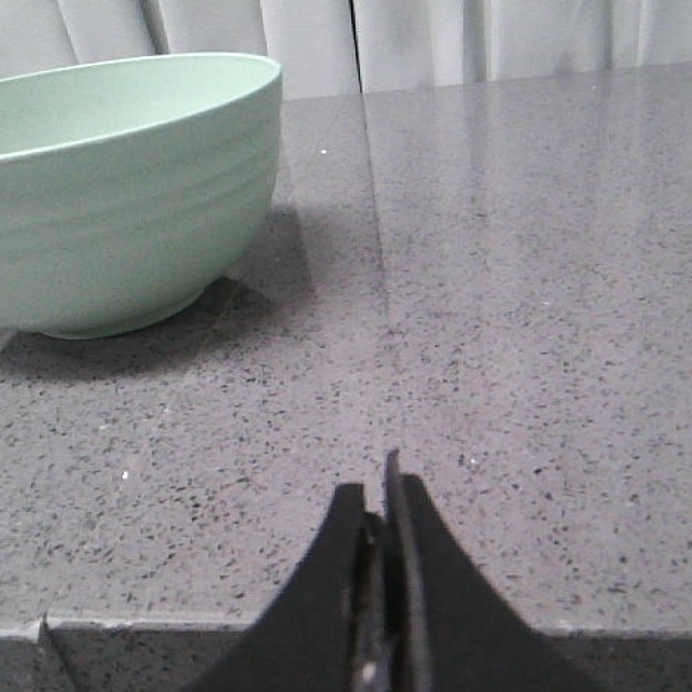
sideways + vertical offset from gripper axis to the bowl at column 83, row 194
Move the gripper 102 mm left and 29 mm up.
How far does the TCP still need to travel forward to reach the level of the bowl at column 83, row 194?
Approximately 155 mm.
